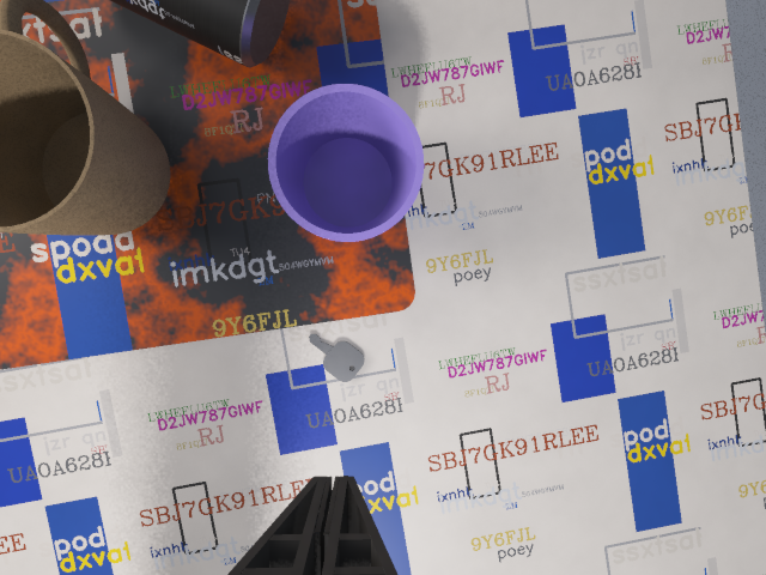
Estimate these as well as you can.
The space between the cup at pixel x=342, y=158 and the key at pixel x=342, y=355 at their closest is 2.8 inches.
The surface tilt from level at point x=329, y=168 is 0 degrees.
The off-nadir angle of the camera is 5 degrees.
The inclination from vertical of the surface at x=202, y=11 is 46 degrees.
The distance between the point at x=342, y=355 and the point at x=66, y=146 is 9.3 inches.
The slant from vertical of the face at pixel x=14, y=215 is 2 degrees.
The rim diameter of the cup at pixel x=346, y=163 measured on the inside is 3.1 inches.
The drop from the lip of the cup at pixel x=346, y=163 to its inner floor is 2.8 inches.
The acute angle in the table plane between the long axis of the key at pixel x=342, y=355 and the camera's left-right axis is 39 degrees.
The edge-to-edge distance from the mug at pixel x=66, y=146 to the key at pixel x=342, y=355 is 5.4 inches.
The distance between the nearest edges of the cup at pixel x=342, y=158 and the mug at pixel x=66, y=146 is 3.0 inches.
